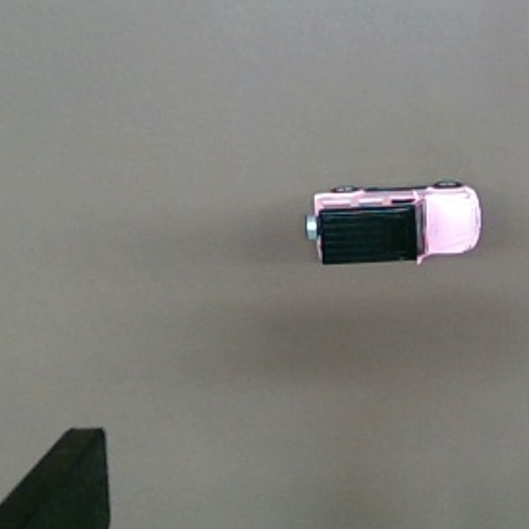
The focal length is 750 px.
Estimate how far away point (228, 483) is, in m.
0.632
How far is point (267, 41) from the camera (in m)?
0.568
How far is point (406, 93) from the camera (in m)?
0.574
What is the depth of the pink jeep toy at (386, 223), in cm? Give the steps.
Physical size: about 12.9 cm
Edge pixels: (305, 227), (479, 219)
Apparent size = sqrt((479 - 305)^2 + (227 - 219)^2) = 174 px
Depth = focal length * physical size / apparent size = 750 * 12.9 / 174 = 55.6 cm
